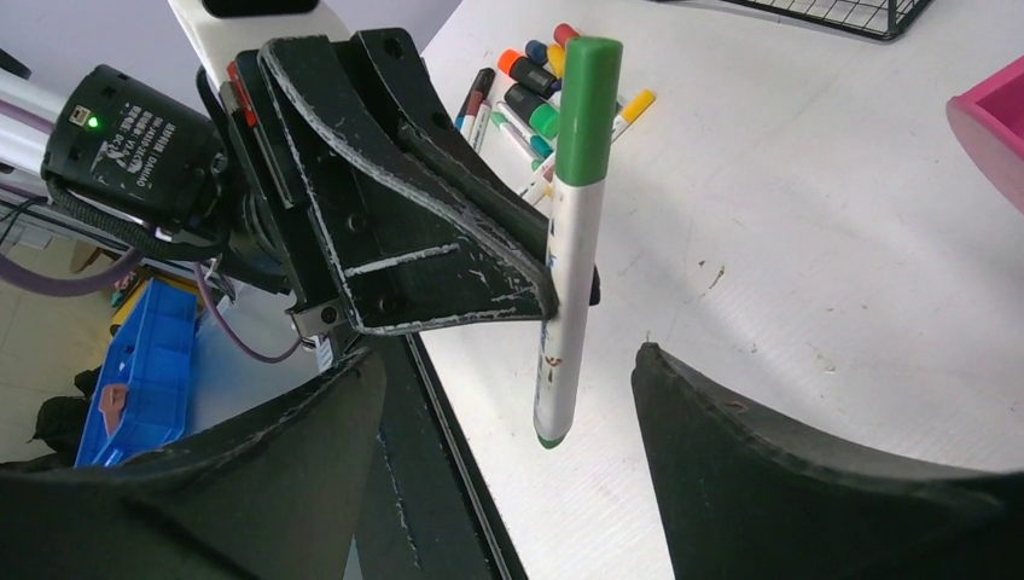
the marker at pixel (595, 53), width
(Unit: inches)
roughly 0.5 inches

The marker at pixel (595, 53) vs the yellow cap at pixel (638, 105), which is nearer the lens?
the marker

